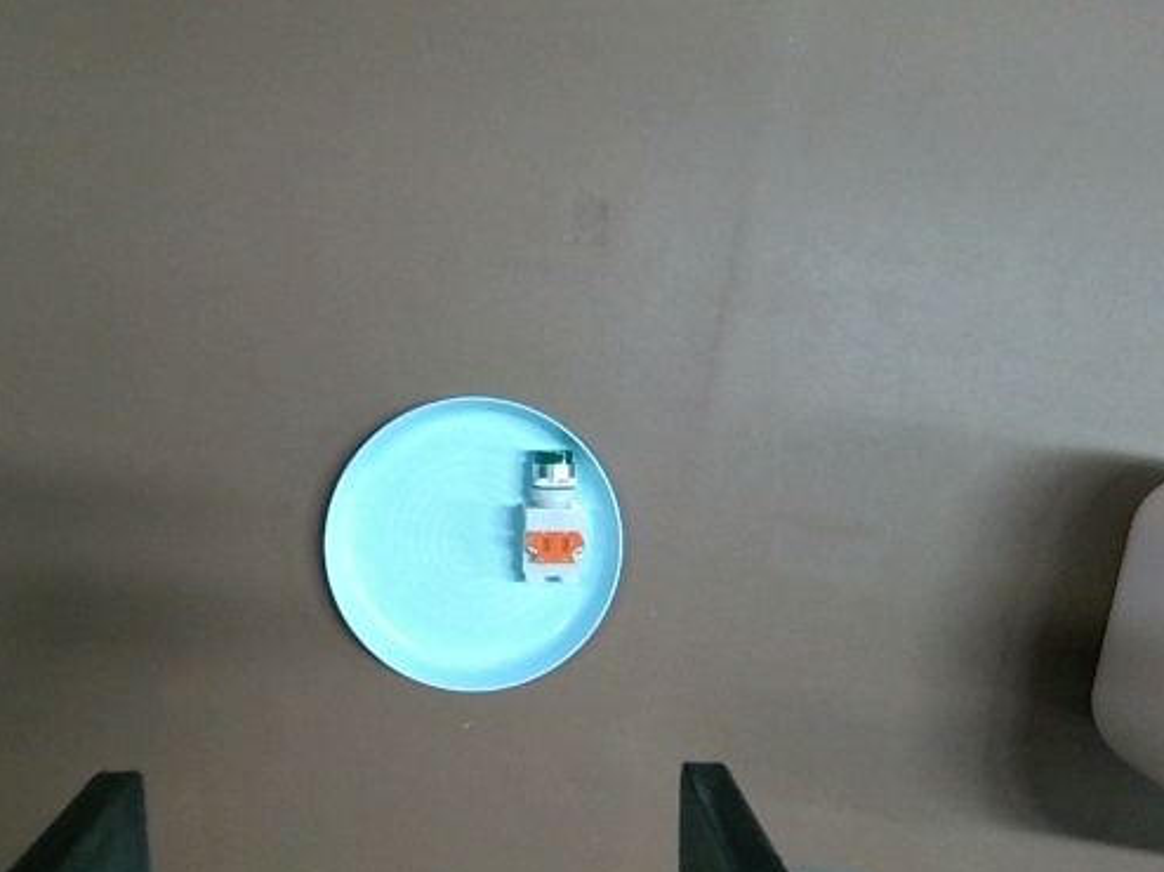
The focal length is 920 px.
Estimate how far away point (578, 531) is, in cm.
55.3
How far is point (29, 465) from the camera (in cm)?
57.1
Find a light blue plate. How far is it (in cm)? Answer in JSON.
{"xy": [425, 514], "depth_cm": 57.6}
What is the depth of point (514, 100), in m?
0.561
